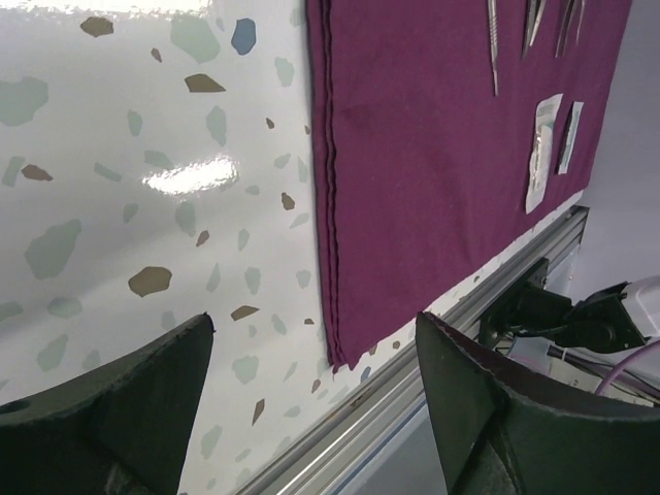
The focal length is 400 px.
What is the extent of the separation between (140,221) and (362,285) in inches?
6.34

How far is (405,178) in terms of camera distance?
28.9 centimetres

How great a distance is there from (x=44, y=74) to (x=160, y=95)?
0.126ft

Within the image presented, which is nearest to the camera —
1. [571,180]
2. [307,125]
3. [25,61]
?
[25,61]

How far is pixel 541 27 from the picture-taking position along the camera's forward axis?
0.38 metres

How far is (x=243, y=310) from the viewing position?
0.736 feet

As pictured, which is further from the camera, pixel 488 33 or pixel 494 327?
pixel 494 327

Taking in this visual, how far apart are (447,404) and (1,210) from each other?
15.6 centimetres

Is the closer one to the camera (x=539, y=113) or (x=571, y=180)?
(x=539, y=113)

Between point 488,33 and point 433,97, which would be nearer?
point 433,97

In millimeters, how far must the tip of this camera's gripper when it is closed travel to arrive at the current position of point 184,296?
81

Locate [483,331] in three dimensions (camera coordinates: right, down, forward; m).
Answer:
(0.186, 0.103, 0.510)

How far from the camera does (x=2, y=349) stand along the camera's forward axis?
14.7 cm

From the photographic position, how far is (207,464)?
0.785ft

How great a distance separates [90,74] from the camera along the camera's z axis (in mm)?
141

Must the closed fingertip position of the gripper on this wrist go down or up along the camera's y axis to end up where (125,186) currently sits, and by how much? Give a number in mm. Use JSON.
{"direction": "up", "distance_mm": 50}

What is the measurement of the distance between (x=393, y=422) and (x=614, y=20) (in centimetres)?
58.5

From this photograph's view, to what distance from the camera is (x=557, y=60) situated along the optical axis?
43.0 centimetres

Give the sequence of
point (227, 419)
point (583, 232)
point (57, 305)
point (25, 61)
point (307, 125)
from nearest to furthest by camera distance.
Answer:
point (25, 61)
point (57, 305)
point (307, 125)
point (227, 419)
point (583, 232)

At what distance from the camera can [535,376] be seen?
87 mm

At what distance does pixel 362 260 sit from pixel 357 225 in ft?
0.09

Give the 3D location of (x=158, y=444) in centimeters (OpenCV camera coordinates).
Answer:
(-4.5, 4.9, 10.0)

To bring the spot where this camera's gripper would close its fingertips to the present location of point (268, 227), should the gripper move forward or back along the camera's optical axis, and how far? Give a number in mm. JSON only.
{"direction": "forward", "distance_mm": 72}

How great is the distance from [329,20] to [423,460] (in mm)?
496

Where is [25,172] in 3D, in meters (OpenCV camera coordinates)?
(-0.107, -0.027, 0.136)

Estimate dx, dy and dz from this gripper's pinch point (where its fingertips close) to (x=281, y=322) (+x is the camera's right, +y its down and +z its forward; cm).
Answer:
(-2.6, 2.0, 10.0)

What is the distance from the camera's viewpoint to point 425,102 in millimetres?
279
